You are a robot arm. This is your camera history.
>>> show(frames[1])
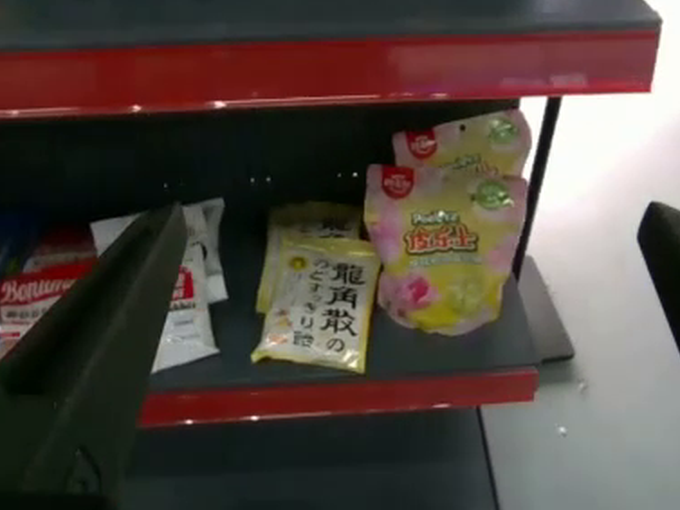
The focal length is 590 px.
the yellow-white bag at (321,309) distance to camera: 74 cm
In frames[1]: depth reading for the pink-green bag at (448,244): 66 cm
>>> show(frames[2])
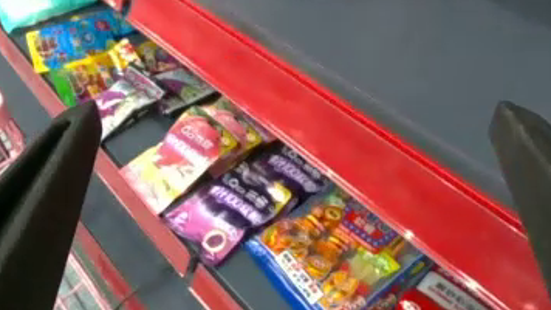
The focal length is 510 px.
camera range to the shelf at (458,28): 32 cm
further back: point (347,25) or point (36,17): point (36,17)
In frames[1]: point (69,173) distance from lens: 84 cm
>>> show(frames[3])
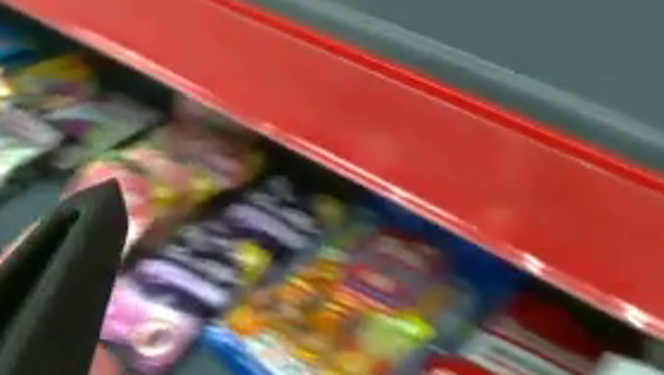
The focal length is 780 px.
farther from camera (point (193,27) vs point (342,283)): point (342,283)
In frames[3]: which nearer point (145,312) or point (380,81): point (380,81)
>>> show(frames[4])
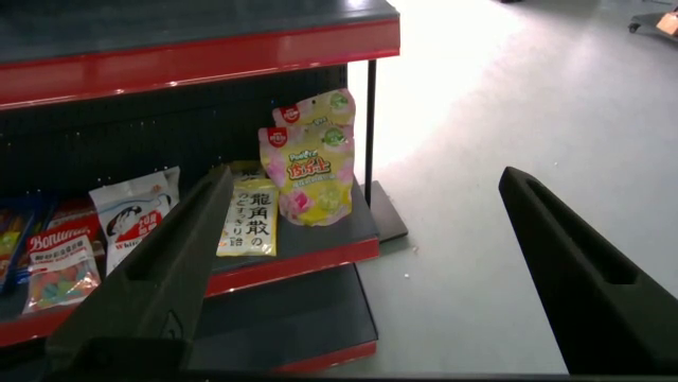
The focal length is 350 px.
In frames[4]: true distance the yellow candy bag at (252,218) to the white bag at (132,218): 23 cm
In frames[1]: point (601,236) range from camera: 152 cm
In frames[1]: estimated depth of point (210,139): 81 cm
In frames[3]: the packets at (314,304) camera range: 67 cm
